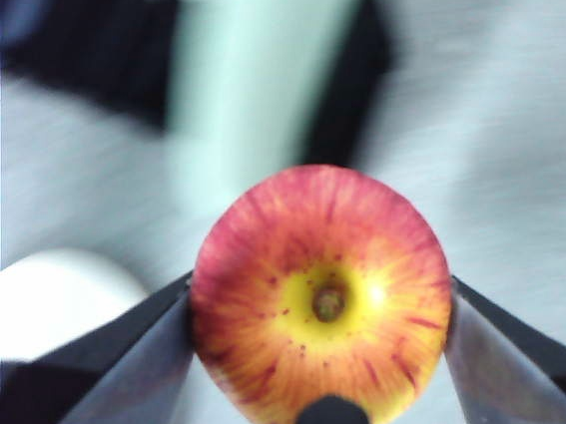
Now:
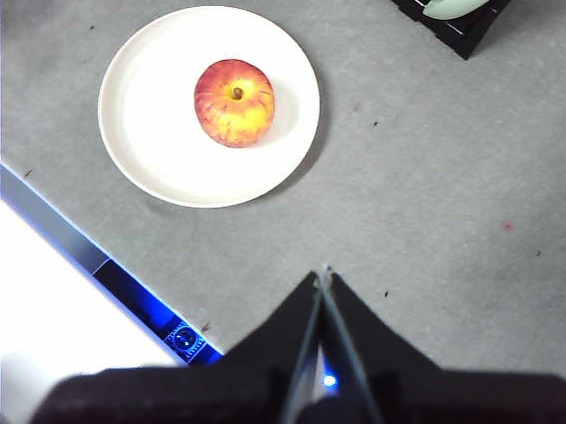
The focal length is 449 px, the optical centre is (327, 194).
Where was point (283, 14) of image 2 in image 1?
[115, 227]
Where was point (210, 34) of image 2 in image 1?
[37, 290]
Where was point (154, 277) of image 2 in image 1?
out of view
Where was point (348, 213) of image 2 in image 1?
out of view
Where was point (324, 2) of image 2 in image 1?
[158, 191]
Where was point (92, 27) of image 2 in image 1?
out of view
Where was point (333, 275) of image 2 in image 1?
on the gripper
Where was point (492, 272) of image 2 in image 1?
out of view
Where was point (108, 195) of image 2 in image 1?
out of view
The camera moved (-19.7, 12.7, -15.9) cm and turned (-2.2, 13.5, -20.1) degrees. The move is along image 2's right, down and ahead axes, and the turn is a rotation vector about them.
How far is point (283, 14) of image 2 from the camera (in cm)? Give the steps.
In image 1: (115, 227)
Lens distortion: small
Corrected for the turn = (115, 227) rotated by (2.2, -13.5, 20.1) degrees = (-27, 107)
Parallax in x = -27 - 283 = -310 px
Pixels from centre = -27 - 327 = -354 px
Depth = (focal length × move right - pixels from centre × move ahead) / parallax = (449 × (-19.7) - (-354) × (-15.9)) / (-310) = (-8845.3 - 5628.6) / (-310) = -14473.9 / (-310) = 46.7 cm
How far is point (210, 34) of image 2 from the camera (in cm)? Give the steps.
In image 1: (37, 290)
Lens distortion: small
Corrected for the turn = (37, 290) rotated by (2.2, -13.5, 20.1) degrees = (-158, 142)
Parallax in x = -158 - 210 = -368 px
Pixels from centre = -158 - 327 = -485 px
Depth = (focal length × move right - pixels from centre × move ahead) / parallax = (449 × (-19.7) - (-485) × (-15.9)) / (-368) = (-8845.3 - 7711.5) / (-368) = -16556.8 / (-368) = 45.0 cm
